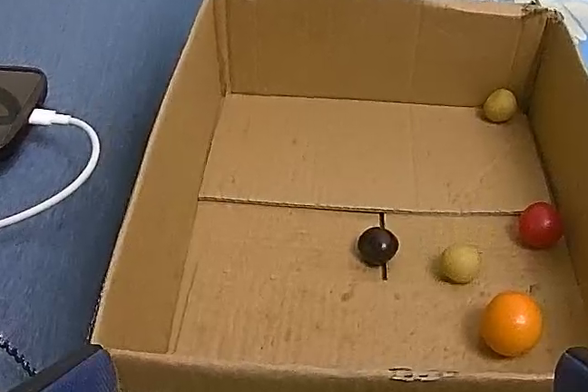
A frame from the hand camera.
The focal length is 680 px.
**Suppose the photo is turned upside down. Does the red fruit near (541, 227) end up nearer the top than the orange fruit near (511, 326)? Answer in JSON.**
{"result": "no"}

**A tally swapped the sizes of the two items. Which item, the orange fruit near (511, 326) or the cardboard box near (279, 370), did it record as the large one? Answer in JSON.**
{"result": "the orange fruit"}

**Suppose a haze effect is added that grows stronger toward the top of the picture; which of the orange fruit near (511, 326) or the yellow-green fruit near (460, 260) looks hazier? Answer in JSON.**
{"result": "the yellow-green fruit"}

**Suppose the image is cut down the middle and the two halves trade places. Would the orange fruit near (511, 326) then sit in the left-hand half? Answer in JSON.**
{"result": "yes"}

